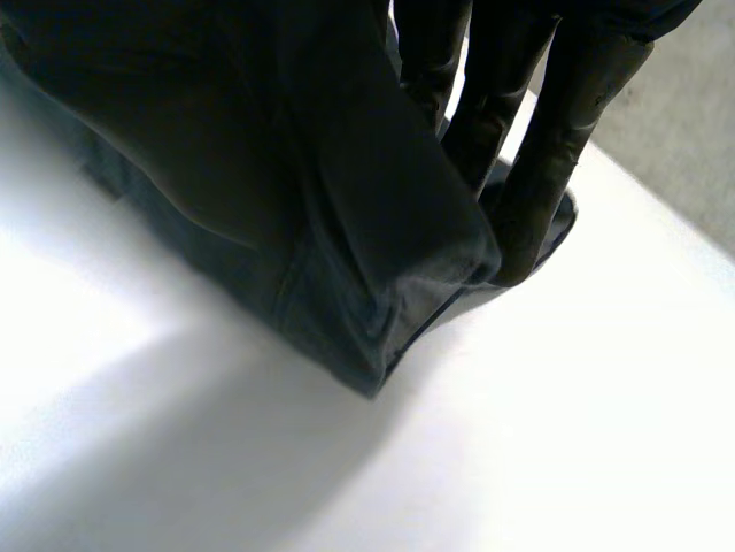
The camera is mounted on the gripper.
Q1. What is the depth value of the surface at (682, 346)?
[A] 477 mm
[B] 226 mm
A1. A

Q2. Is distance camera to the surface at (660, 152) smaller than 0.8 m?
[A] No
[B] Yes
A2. B

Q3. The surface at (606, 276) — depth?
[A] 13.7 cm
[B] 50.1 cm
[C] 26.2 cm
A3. B

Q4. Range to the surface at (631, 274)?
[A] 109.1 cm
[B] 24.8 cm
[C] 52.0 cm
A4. C

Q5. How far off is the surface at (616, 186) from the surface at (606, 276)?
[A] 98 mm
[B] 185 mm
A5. B

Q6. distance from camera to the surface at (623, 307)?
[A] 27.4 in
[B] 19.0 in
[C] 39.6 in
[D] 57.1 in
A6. B

